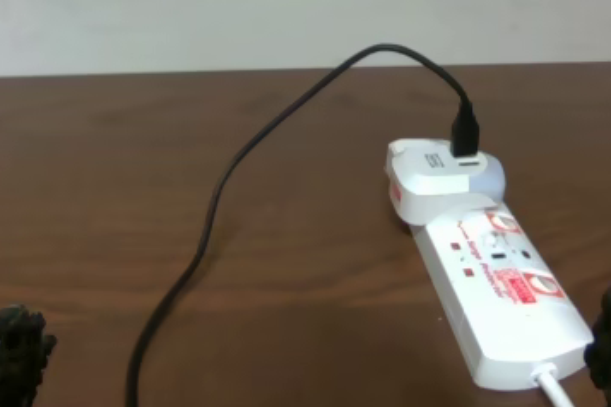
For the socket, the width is 0.065 m.
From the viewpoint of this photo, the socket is 0.304 m away.
